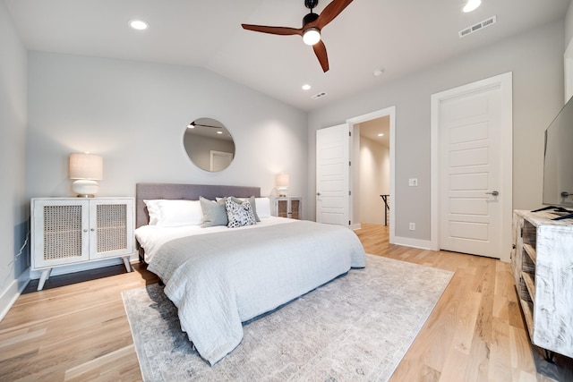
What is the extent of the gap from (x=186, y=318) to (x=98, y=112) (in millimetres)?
2807

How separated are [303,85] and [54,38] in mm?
3228

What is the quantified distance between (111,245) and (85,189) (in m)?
0.67

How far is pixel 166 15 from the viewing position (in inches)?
88.0

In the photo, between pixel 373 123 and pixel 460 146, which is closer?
pixel 460 146

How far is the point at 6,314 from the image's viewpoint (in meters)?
1.69

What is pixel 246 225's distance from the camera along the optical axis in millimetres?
2758

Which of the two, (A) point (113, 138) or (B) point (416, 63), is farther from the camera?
(B) point (416, 63)

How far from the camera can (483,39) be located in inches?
112

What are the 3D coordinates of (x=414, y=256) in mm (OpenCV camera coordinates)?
(1784, 914, 3104)

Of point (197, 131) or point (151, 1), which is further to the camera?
point (197, 131)

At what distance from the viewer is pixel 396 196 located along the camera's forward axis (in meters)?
3.82

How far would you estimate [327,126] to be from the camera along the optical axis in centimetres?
496

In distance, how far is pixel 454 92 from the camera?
3.22 metres

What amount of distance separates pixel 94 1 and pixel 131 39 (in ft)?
1.94

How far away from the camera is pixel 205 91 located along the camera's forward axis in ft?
11.8

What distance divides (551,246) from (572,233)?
10 centimetres

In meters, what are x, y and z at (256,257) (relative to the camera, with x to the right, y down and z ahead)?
(-0.22, 0.48, 1.62)

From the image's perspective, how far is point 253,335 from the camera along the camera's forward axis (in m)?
1.42

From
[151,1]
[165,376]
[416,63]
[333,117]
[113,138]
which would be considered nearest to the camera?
[165,376]

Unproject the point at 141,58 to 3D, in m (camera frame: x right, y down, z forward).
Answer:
(-1.91, -1.75, 2.94)

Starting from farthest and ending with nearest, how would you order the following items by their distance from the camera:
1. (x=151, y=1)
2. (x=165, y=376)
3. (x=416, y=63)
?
(x=416, y=63), (x=151, y=1), (x=165, y=376)

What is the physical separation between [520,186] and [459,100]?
1.41 metres
